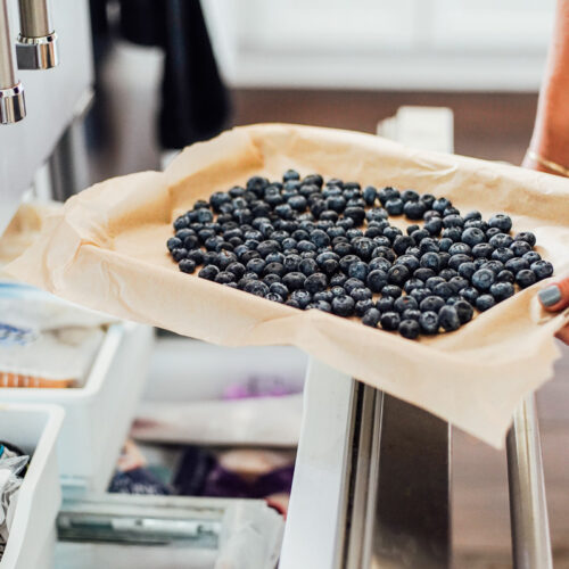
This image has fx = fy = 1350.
Along the camera's viewing axis, the pile of blueberries at (355, 252) is 941 millimetres out.
At its longest, the pile of blueberries at (355, 252) measures roughly 260 millimetres.
